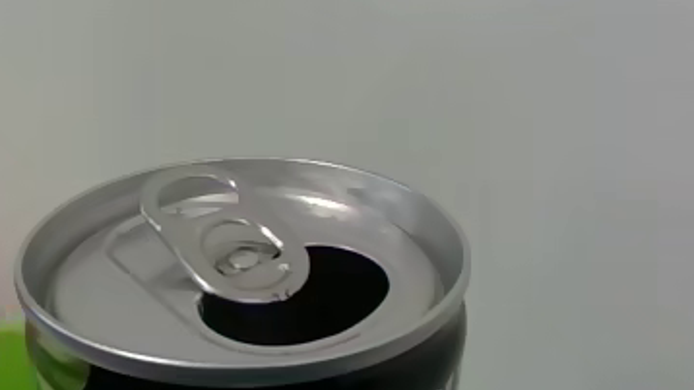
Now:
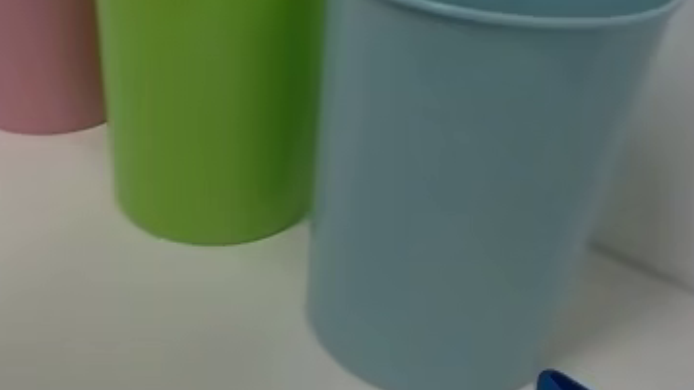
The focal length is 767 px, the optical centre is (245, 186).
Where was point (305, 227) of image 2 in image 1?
out of view
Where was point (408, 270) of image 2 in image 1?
out of view
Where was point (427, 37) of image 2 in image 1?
out of view
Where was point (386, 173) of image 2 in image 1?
out of view
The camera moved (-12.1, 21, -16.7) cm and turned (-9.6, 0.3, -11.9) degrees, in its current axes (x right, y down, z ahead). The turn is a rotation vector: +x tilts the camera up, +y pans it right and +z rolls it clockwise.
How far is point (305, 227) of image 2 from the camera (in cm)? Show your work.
In image 1: out of view, so can't triangulate
Depth by eye: about 54.5 cm
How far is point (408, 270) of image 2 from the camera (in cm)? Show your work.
In image 1: out of view, so can't triangulate
Depth by eye: about 37.5 cm
